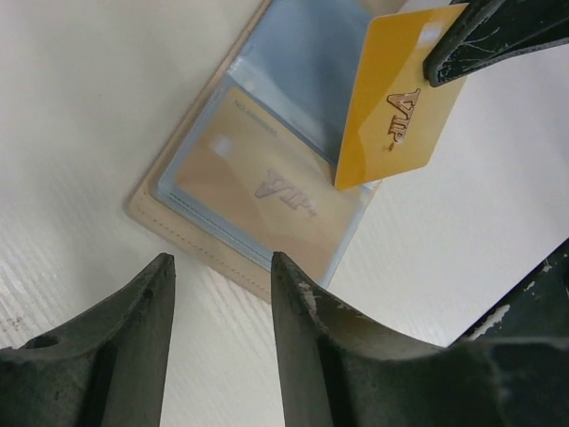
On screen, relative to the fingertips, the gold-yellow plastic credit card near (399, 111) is higher.
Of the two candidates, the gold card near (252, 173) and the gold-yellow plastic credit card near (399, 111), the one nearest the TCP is the gold card.
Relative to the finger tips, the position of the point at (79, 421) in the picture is lower.
